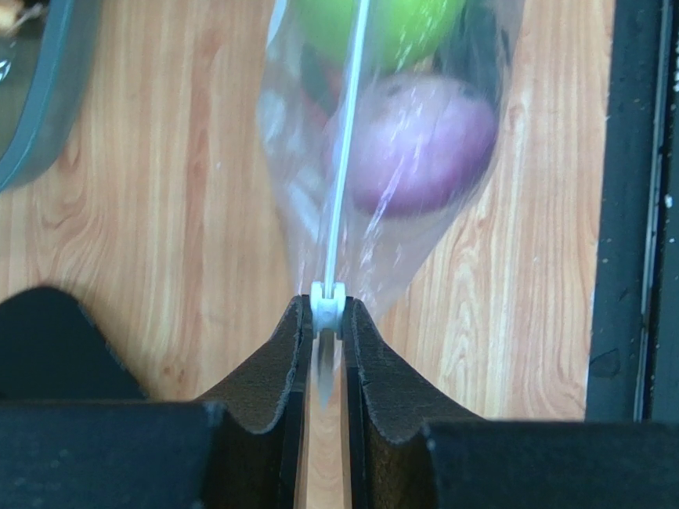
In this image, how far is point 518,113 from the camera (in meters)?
0.33

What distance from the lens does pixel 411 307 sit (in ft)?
1.10

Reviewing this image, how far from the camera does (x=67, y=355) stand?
32.4 cm

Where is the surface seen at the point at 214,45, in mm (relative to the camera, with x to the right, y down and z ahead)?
(-85, -142, 342)

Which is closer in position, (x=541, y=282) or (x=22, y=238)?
(x=541, y=282)

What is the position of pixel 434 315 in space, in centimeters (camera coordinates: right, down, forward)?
(6.2, 4.0, 33.5)

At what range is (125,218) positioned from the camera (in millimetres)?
350

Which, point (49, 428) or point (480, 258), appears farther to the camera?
point (480, 258)

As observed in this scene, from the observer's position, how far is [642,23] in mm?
323

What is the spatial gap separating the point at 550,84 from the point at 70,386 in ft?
1.19

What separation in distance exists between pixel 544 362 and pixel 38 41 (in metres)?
0.41

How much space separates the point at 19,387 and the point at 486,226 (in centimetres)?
32.0

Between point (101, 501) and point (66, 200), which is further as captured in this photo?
point (66, 200)

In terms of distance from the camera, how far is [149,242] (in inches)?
13.73

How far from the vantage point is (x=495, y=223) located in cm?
33.1

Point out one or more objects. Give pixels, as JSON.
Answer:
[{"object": "zipper", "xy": [343, 143]}]

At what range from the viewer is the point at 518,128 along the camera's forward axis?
0.33 meters

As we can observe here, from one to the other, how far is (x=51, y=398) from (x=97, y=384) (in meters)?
0.03
